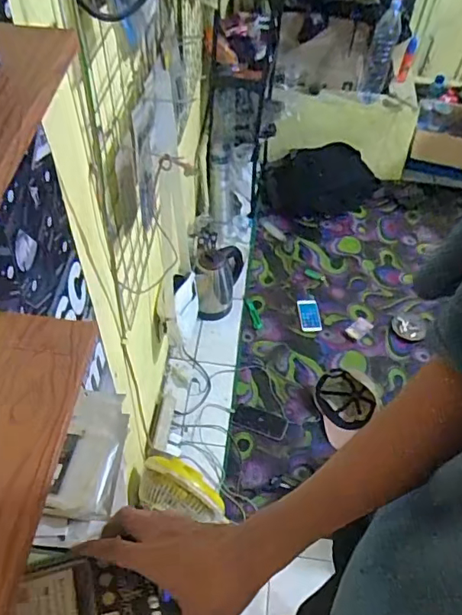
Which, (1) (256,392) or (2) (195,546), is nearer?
(2) (195,546)

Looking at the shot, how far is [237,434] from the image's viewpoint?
1.532m

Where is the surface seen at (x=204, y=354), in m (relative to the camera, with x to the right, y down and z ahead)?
(-0.093, 0.173, 1.733)

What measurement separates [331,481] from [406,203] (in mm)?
2102

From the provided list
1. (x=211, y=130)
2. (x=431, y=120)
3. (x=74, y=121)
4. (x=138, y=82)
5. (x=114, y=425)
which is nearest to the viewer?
(x=114, y=425)

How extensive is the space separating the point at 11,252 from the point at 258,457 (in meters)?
1.135

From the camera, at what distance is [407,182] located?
2.380 meters

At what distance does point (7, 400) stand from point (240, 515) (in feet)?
3.489

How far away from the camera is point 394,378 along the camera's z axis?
1711mm

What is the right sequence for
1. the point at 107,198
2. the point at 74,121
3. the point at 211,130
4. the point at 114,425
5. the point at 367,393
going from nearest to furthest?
the point at 114,425 → the point at 74,121 → the point at 107,198 → the point at 367,393 → the point at 211,130

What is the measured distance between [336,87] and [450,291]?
36.91 inches

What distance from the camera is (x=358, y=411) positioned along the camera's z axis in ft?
5.187

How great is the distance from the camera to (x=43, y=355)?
47.2 cm

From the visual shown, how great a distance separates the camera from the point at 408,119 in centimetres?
230.8

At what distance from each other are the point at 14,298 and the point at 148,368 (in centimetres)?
101.6

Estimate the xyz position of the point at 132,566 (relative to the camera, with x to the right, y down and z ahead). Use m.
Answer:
(-0.079, 0.208, 0.376)

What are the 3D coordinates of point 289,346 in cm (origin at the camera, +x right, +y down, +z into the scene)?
(19.4, 14.9, 175.2)

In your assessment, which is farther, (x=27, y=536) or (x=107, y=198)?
(x=107, y=198)

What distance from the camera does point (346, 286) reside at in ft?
6.586

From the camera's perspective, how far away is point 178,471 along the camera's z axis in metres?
1.181

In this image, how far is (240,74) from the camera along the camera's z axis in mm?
1947

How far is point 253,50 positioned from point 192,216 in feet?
1.884

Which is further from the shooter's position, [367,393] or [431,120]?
[431,120]
